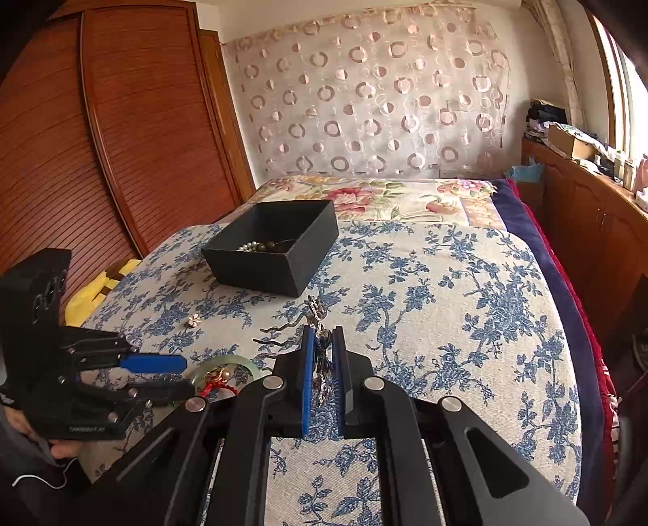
- How far away does the open black box at (275, 259) sit from the point where this was shot? No need to be exact.
- 236 mm.
- Can you estimate how far the point at (246, 197) is from the open black box at (275, 259)? No need to be exact.
- 1392 mm.
- How far off is the point at (536, 289) from whoever took this picture? No need to be exact.
- 197 mm.
- Does the camera see the point at (374, 462) from a shorter distance than the point at (238, 104)? True or false?
- True.
- Work out how far the point at (462, 190) is from the camera's viewpoint. No need to be exact.
- 1062 mm.
- Need depth of the point at (506, 237) from the camera. No need to be exact.
- 277 mm.
- the point at (246, 197) or the point at (120, 251) nearer to camera
- The point at (120, 251).
- Please compute the straight-line distance between the point at (536, 289) and the point at (238, 104). No need to be exact.
- 2532 mm.
